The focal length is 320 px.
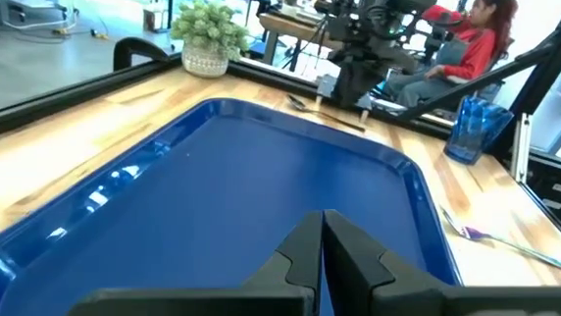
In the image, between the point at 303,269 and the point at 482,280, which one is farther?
the point at 482,280

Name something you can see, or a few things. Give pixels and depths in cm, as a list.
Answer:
- spoon (296,103): 65.9 cm

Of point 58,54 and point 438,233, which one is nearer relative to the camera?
point 438,233

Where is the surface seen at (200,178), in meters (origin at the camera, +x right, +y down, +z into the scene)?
(-0.090, 0.023, 0.360)

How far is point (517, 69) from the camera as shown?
0.607 m

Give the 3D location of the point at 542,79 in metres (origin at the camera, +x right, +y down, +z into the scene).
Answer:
(0.517, -0.156, 0.607)

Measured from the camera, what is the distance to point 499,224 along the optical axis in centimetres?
43.5

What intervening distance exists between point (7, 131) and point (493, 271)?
0.557 metres

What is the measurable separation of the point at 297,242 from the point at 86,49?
310.7 centimetres

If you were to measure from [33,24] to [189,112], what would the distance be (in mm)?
3123

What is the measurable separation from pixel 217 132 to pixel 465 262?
0.355 m

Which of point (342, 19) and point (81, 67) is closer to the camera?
point (342, 19)

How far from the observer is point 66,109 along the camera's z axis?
16.54 inches

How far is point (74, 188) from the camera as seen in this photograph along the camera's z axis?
0.270 metres

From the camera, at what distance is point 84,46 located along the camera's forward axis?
105.01 inches

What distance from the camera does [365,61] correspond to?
20.31 inches

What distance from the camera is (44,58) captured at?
2260 mm

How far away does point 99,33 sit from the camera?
2.994 meters
